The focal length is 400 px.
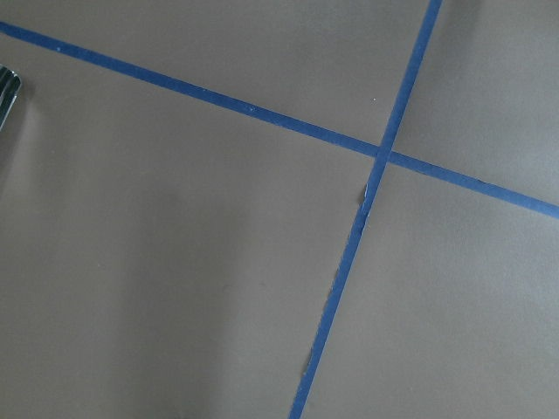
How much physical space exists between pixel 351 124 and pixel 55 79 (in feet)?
0.831

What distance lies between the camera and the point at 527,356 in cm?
35.4

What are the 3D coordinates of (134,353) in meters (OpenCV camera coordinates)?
(-0.126, 0.126, 0.350)

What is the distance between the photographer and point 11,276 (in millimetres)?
347

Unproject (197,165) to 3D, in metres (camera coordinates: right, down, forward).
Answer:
(-0.071, -0.037, 0.345)

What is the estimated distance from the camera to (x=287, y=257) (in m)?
0.348

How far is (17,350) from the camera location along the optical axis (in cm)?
34.9

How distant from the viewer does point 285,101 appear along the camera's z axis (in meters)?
0.343

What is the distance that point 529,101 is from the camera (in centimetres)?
34.5

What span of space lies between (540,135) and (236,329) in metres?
0.311

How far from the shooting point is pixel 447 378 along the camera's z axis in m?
0.354

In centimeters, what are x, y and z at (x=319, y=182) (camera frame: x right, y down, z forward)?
(3.3, -2.2, 34.6)

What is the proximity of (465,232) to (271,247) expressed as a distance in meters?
0.169

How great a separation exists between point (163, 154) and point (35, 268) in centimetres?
14.8

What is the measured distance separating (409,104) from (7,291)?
381 millimetres

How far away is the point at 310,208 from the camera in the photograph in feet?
1.138

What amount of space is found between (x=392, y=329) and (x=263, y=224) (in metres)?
0.145

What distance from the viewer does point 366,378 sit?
0.353 m
